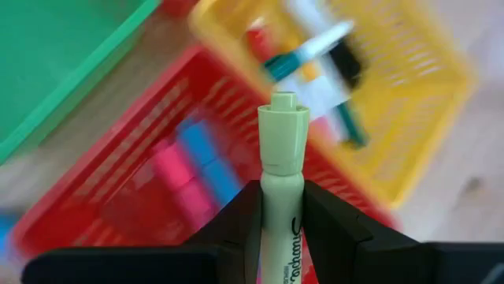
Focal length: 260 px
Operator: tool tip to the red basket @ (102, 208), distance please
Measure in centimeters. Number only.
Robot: 10.7
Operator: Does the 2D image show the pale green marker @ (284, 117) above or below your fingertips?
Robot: Above
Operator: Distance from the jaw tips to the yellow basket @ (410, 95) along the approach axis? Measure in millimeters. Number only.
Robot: 104
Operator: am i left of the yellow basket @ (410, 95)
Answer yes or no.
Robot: Yes
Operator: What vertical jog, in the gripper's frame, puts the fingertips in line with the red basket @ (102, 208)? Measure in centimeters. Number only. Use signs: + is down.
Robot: 3.0
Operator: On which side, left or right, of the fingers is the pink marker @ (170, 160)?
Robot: left
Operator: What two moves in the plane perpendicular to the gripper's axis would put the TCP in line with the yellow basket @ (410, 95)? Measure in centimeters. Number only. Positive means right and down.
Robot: 11.3, -2.3
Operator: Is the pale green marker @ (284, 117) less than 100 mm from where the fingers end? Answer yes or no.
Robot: Yes
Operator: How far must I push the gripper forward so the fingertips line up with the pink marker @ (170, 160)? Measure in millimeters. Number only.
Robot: 38
